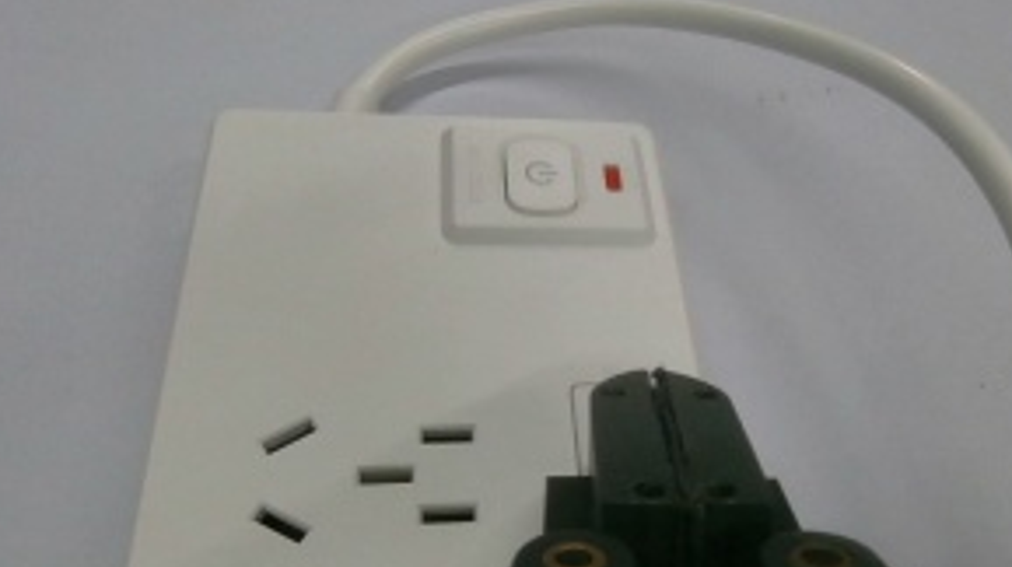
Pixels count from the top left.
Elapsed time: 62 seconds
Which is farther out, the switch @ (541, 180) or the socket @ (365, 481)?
the switch
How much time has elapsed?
62 seconds have elapsed.
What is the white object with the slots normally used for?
Supplying power to plugged-in devices
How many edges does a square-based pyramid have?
A square-based pyramid has eight edges.
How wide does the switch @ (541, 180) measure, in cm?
1.3 centimetres
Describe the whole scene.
A white power strip lies on a plain, pale surface, with a thick white cable curving away from its top end. It has a power button beside a small red rectangle, and several dark slots lower down. A dark gripper reaches in from the bottom edge and covers part of the strip.
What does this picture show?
It shows a white power strip with a cable on a pale surface, with part of a black gripper in front of it.
